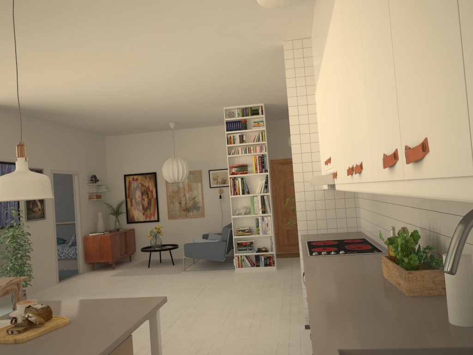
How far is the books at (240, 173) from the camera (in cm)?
728.5
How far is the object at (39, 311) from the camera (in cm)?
189.2
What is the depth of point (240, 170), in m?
7.26
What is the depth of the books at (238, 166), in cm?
731.1
